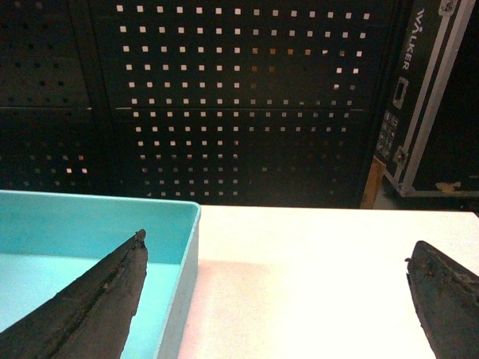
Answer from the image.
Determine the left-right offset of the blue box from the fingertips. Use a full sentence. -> The TCP must translate sideways to align with the blue box, by 30.7 centimeters left.
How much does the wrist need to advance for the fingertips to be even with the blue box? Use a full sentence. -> Looking down the gripper's axis, the fingertips are behind the blue box by 21.6 centimeters.
